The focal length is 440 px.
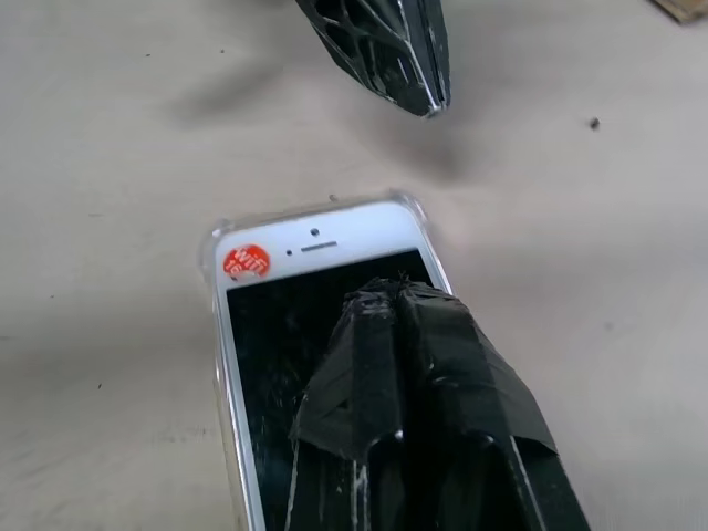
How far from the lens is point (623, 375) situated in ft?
0.33

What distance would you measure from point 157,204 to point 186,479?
6.8 centimetres

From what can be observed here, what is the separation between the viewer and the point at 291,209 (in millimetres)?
118

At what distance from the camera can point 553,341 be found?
10.3cm

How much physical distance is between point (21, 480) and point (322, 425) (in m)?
0.07

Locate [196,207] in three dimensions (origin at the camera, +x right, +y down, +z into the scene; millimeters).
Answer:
(-40, -15, 115)

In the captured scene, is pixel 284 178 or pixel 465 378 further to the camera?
pixel 284 178

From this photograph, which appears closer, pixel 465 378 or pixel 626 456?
pixel 465 378

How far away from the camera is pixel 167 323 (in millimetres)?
103

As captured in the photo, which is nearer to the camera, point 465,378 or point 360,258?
point 465,378

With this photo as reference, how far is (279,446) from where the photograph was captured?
0.09m

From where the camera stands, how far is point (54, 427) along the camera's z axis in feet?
0.30

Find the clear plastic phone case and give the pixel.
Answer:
(210, 253)

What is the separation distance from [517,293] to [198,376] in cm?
7.9

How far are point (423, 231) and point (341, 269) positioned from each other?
2.4 cm

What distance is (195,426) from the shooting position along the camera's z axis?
94mm

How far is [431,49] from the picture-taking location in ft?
0.32

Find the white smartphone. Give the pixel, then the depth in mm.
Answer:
(322, 239), 114 mm

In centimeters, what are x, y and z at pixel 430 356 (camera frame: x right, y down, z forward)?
(1.2, 1.3, 6.4)
